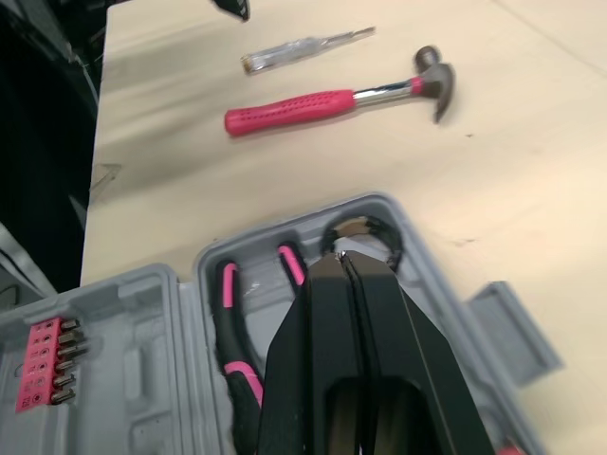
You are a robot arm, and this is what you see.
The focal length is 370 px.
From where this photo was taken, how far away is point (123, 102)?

About 0.37 meters from the camera.

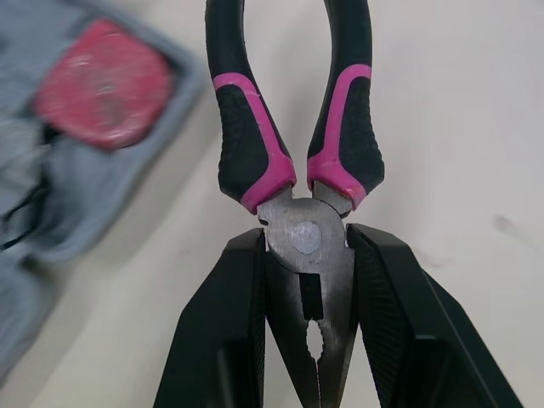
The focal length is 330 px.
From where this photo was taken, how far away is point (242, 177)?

About 0.09 meters from the camera.

